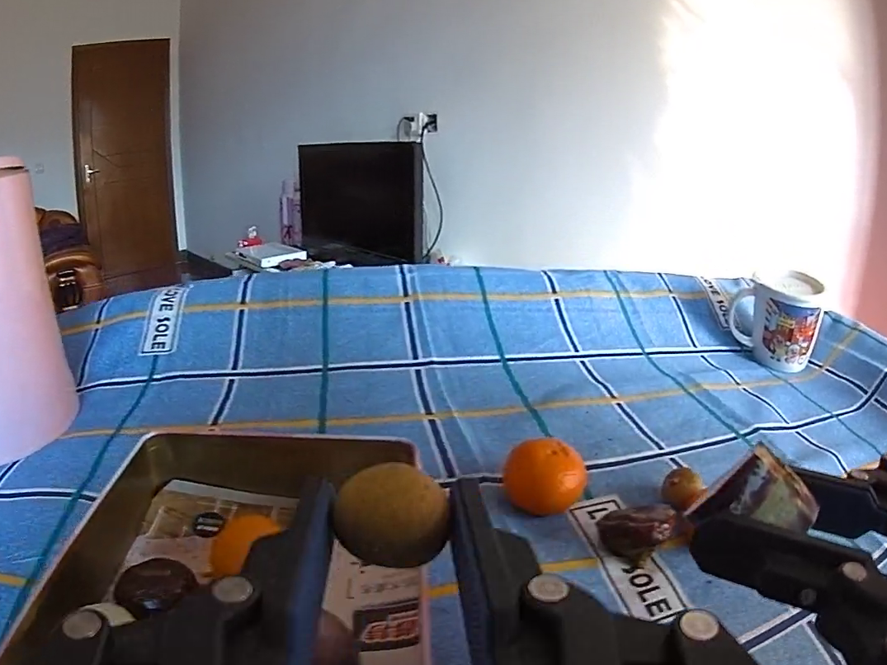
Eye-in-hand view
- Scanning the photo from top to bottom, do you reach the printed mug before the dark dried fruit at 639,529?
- Yes
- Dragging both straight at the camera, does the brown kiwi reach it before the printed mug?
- Yes
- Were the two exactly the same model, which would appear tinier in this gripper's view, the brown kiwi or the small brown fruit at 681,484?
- The small brown fruit
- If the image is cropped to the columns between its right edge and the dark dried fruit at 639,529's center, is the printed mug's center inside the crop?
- Yes
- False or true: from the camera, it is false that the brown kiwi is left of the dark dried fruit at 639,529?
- False
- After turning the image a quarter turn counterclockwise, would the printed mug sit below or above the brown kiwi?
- Above
